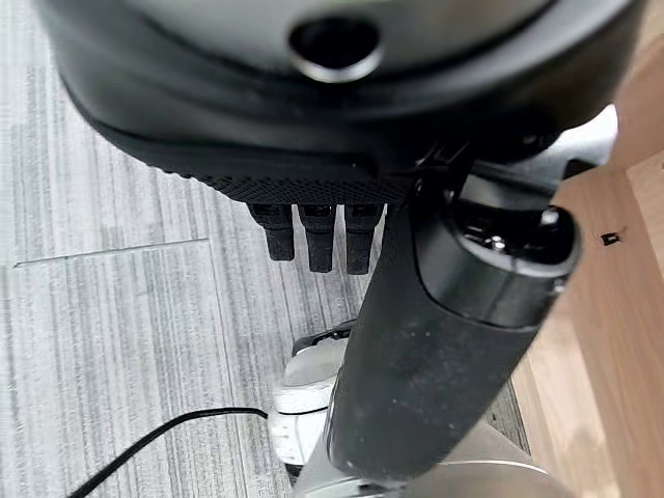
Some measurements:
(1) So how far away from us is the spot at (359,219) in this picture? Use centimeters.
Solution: 12.5
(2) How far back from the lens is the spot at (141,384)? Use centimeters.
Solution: 54.4
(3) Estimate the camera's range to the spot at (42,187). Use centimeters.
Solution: 57.6
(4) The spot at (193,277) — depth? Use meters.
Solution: 0.588
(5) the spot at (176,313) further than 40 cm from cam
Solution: yes
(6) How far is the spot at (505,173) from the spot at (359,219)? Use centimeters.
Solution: 6.9
